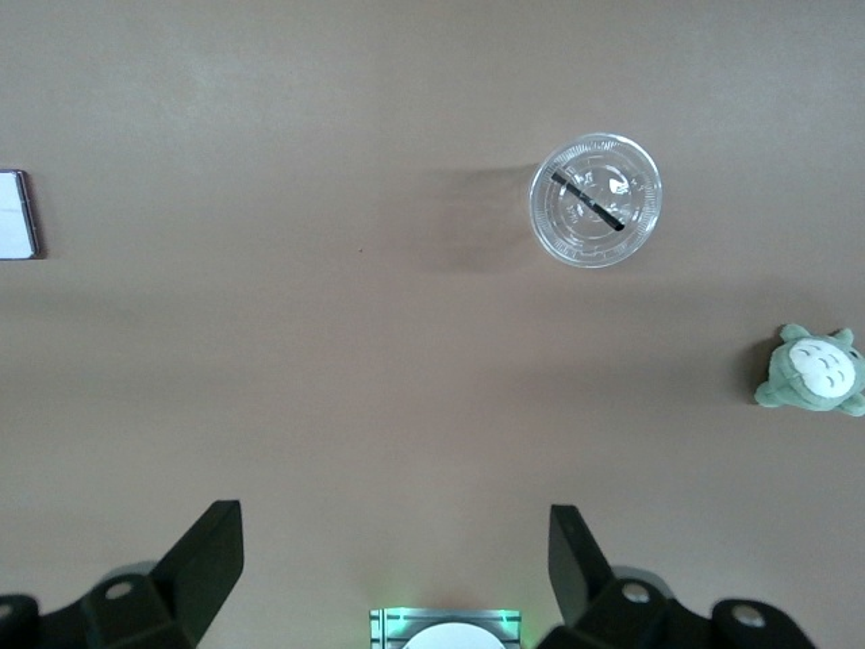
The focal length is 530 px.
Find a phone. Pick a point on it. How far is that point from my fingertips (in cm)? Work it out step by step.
Where the fingertips would meet: at (401, 517), depth ≈ 16.4 cm
Phone: at (15, 214), depth ≈ 51.1 cm
Forward = object depth - fingertip depth = 51.1 - 16.4 = 34.7 cm
Right of the fingertips ≈ -40.4 cm
Down from the fingertips ≈ -17.0 cm
Distance = √(forward² + right² + down²) = √(34.7² + (-40.4)² + (-17.0)²) = 55.9 cm
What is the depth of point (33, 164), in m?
0.512
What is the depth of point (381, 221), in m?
0.530
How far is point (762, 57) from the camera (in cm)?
48.6
